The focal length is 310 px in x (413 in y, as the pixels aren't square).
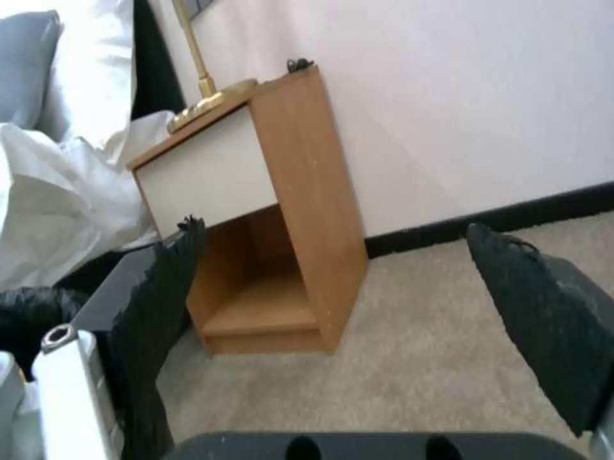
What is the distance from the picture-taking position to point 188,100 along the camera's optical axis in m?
1.03

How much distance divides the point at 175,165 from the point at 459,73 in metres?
0.65

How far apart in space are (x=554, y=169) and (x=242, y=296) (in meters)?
0.80

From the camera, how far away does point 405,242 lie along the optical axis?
860 millimetres

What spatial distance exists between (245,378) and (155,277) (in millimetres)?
701

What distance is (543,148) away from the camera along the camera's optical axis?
664 millimetres

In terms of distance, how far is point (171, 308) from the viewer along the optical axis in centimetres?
9.3

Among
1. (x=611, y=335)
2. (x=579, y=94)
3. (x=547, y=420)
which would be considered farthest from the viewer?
(x=579, y=94)

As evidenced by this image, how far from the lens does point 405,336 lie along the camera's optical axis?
2.042 ft

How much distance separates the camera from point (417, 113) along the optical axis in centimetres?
75.1

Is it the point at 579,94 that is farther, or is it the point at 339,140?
the point at 339,140

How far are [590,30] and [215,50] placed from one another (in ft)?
2.93

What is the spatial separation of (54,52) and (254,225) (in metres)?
0.67

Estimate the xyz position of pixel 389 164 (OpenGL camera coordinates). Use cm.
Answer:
(21.7, 13.3, -82.0)

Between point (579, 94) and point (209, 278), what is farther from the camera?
point (209, 278)

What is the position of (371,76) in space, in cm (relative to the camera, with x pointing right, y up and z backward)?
(16.2, 29.0, -77.1)

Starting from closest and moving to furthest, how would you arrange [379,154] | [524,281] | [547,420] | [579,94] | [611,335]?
[611,335]
[524,281]
[547,420]
[579,94]
[379,154]

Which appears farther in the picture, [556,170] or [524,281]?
[556,170]

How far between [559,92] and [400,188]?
35.5cm

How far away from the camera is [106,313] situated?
73mm

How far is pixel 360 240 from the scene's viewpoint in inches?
34.34

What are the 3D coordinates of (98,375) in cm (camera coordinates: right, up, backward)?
(-4.5, -2.3, -6.7)

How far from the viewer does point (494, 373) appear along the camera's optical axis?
1.570ft
